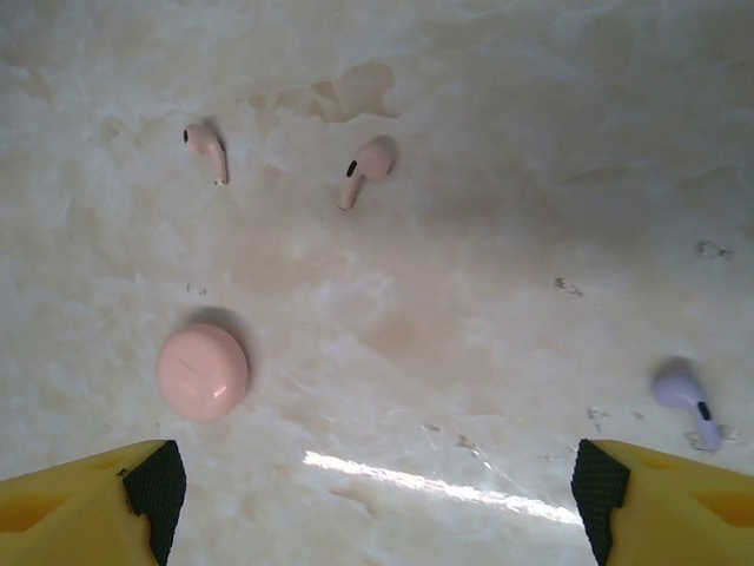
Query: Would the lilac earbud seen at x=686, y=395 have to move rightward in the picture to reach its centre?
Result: no
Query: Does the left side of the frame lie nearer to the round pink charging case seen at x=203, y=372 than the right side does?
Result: yes
